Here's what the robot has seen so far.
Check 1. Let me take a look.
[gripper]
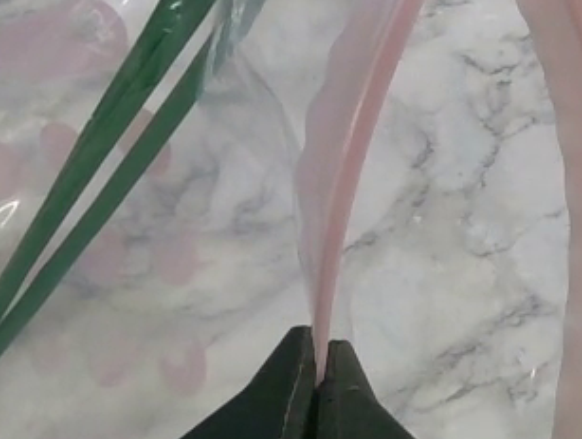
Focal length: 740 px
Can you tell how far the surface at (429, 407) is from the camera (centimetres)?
Approximately 37.7 centimetres

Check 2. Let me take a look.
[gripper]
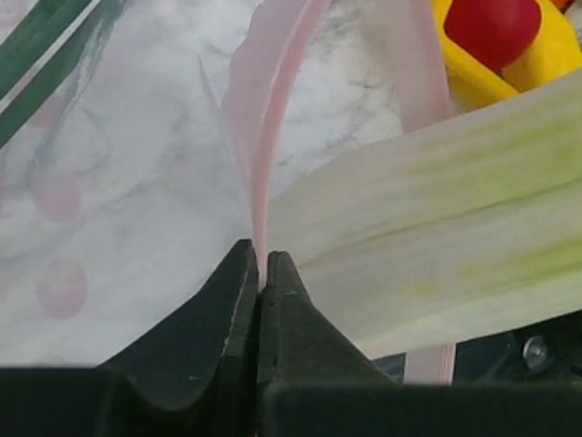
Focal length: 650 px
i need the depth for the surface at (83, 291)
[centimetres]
Approximately 38.3 centimetres

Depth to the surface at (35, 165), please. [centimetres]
Approximately 36.1 centimetres

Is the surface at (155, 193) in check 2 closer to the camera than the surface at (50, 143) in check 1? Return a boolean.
False

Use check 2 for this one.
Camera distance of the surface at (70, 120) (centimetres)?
Approximately 36.8 centimetres

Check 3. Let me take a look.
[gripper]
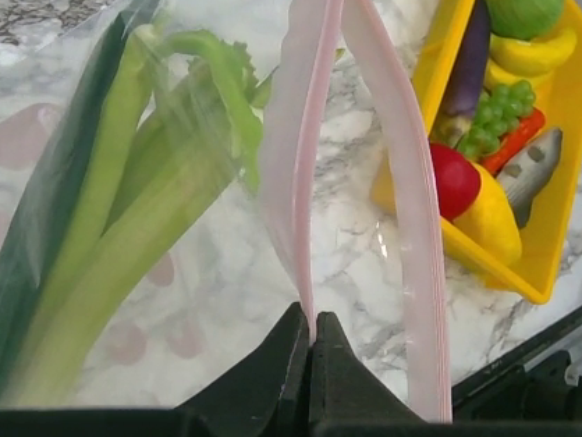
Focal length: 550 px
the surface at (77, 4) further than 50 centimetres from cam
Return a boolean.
False

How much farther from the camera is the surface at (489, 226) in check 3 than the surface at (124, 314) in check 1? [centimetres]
17.9 centimetres

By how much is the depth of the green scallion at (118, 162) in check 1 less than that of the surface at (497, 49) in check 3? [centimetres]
25.7 centimetres

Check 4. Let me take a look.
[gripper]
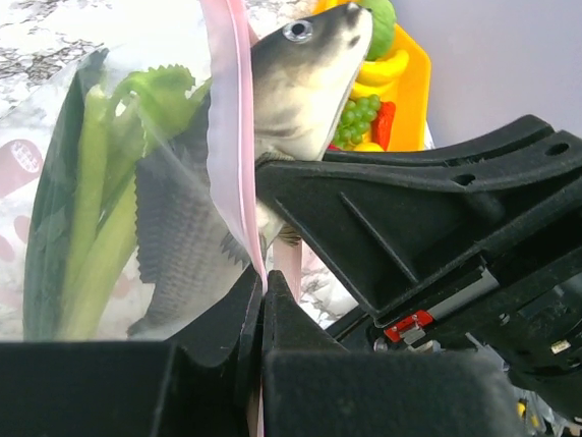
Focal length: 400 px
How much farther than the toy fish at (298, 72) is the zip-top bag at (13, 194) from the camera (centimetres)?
Approximately 17.9 centimetres

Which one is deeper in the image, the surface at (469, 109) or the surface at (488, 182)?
The surface at (469, 109)

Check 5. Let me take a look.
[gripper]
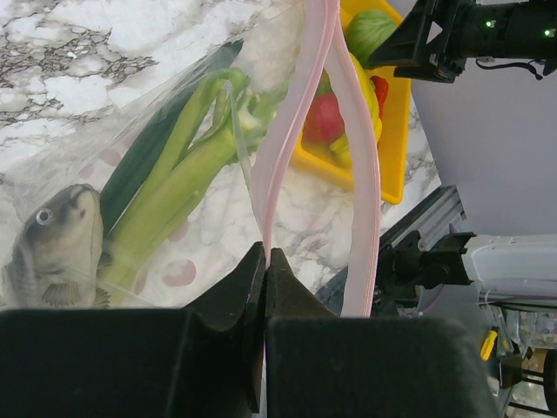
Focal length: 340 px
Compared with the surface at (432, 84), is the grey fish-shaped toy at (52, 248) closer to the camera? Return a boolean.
True

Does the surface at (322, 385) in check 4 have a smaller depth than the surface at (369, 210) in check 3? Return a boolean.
True

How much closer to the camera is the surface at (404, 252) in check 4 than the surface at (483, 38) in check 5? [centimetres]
21.7 centimetres

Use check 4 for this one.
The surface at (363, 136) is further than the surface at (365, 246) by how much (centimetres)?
Approximately 48.2 centimetres

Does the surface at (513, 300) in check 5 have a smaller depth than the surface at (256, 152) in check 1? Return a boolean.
False

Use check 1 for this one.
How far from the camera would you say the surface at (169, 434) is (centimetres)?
Approximately 36.3 centimetres

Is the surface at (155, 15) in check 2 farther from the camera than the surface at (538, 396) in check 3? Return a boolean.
False

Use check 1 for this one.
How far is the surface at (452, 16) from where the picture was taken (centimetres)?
Approximately 35.6 centimetres

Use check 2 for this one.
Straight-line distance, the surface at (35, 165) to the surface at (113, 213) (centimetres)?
Approximately 5.3 centimetres

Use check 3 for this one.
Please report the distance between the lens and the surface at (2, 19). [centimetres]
Approximately 37.5 centimetres

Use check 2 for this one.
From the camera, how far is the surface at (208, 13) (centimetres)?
Approximately 40.2 centimetres

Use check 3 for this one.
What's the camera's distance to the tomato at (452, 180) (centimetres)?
Approximately 48.3 centimetres

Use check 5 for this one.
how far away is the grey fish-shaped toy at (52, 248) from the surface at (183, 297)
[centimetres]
Approximately 14.6 centimetres

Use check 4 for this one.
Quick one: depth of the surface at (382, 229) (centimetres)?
Approximately 16.3 centimetres

